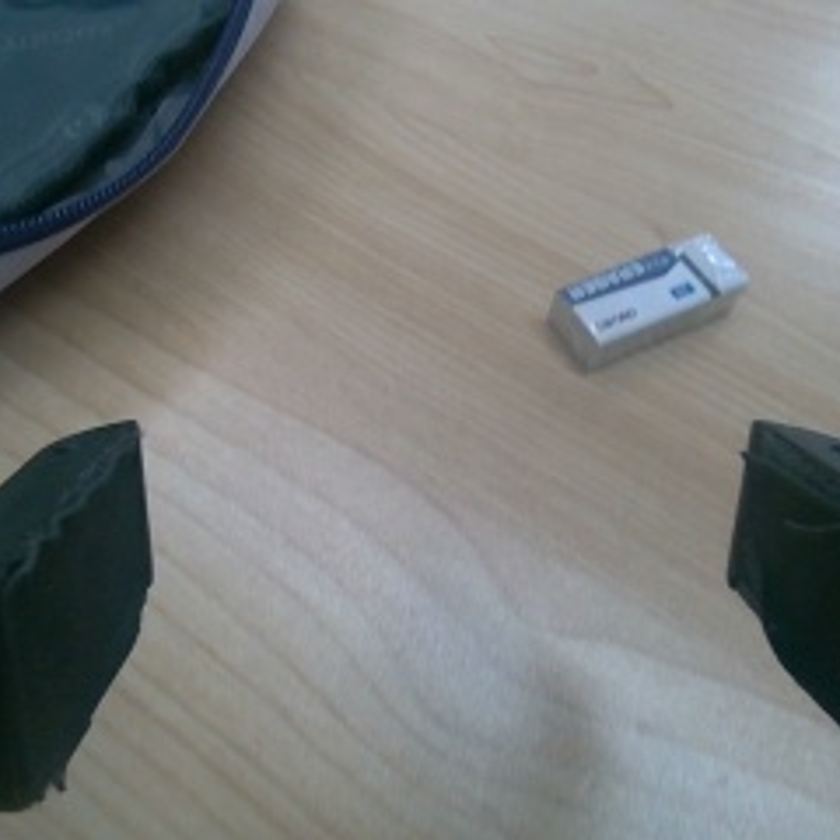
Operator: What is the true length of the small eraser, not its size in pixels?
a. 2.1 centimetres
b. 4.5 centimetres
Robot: b. 4.5 centimetres
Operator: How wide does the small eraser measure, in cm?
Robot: 1.9 centimetres
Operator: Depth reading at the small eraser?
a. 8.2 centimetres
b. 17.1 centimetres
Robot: b. 17.1 centimetres
